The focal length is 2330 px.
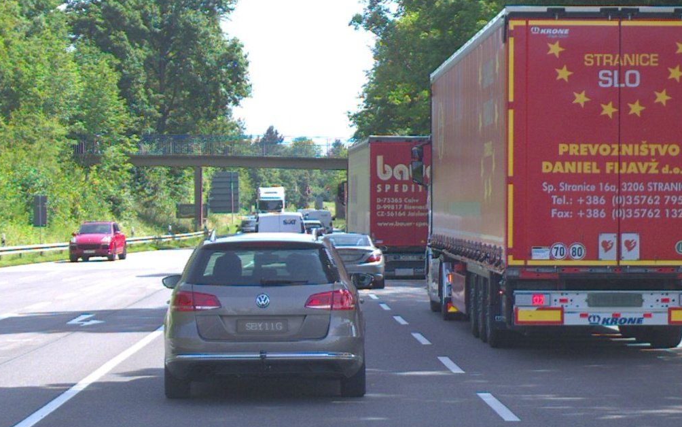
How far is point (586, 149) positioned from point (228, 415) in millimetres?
8215

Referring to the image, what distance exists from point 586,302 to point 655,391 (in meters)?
4.67

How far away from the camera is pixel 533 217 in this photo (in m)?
25.7

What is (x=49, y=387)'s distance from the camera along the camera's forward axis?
72.6 feet

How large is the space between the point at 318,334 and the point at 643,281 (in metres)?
11.0

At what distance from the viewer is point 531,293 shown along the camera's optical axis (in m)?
25.8

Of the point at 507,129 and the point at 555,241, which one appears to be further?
the point at 507,129

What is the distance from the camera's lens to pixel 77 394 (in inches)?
827

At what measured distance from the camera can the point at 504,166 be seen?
29.0 metres

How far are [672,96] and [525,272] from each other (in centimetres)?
255

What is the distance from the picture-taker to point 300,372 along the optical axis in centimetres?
1914

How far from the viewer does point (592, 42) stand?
25665 millimetres

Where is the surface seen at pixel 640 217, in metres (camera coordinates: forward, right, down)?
(25.70, 3.31, 0.05)

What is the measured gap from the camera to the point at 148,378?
76.4 feet

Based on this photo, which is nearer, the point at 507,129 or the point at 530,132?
the point at 530,132

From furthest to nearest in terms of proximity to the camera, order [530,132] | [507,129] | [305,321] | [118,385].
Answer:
[507,129]
[530,132]
[118,385]
[305,321]

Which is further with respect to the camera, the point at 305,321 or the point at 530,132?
the point at 530,132

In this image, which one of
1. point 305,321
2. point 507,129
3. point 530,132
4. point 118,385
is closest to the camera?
point 305,321

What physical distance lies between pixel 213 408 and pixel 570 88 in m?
7.84

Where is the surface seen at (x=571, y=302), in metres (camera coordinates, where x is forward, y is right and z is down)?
(25.73, 2.55, 0.97)

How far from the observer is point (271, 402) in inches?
783

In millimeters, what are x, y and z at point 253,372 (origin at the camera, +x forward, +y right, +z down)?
(19130, -716, 1295)

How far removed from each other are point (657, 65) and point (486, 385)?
527 cm
